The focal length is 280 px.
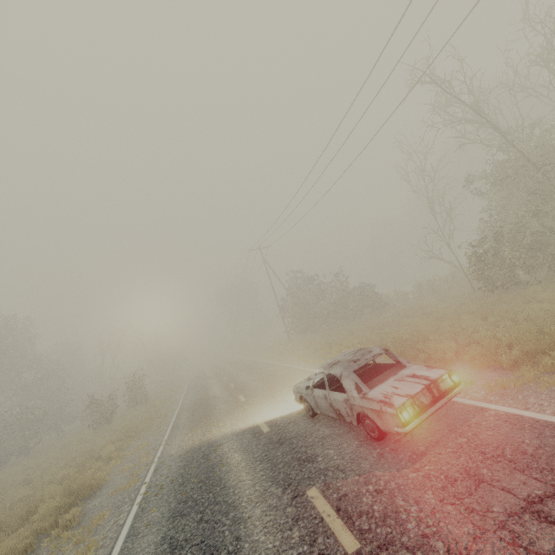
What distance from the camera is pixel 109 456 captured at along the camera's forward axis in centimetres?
1259

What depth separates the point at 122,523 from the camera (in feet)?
21.6

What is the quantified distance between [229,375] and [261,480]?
60.2 ft

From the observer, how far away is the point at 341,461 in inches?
202

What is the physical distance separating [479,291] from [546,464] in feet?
50.7

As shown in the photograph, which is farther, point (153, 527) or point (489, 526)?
point (153, 527)

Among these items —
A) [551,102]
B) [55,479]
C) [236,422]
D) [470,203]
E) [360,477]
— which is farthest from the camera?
[470,203]

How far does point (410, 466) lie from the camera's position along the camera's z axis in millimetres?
4301

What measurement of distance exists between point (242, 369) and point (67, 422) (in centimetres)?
2142

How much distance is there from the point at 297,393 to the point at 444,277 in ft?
73.8

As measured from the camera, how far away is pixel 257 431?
823cm

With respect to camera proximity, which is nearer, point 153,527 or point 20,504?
point 153,527

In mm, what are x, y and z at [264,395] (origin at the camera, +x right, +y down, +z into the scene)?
(-587, 5169, 12117)

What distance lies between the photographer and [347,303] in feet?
90.6

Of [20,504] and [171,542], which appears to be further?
[20,504]

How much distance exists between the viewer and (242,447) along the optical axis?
7582 millimetres

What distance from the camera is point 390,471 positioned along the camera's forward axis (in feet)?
14.4

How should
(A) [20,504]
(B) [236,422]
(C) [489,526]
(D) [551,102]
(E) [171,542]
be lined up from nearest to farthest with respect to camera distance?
(C) [489,526]
(E) [171,542]
(B) [236,422]
(A) [20,504]
(D) [551,102]

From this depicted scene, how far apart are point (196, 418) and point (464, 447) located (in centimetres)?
1182

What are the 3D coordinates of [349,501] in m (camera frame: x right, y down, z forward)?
(1.06, 3.28, 4.07)

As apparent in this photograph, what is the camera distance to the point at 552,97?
28250 mm
